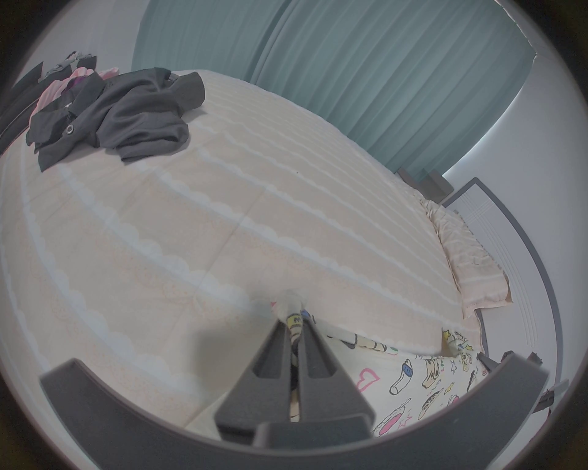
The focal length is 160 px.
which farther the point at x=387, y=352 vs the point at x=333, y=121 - the point at x=333, y=121
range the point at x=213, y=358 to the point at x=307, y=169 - 32.8 cm
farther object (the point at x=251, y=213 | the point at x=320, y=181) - the point at x=320, y=181
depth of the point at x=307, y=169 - 31.2 cm
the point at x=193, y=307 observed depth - 10.4 cm
